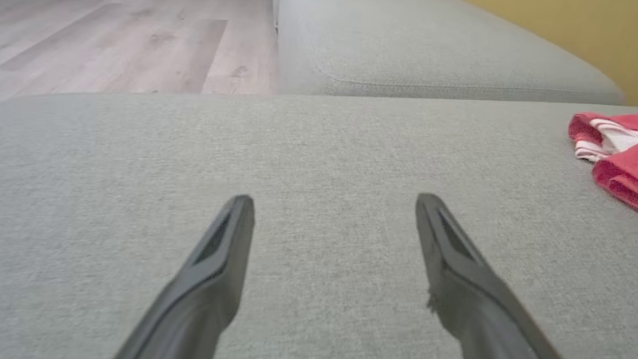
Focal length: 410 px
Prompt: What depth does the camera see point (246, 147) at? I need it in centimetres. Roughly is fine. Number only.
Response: 30

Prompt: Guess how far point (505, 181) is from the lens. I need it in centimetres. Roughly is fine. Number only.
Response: 27

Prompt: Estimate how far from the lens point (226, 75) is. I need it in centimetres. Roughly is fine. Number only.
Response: 151

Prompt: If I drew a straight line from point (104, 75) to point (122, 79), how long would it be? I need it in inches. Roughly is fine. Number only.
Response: 3

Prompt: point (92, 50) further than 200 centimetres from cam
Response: no

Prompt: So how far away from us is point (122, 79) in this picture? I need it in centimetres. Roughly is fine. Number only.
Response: 141

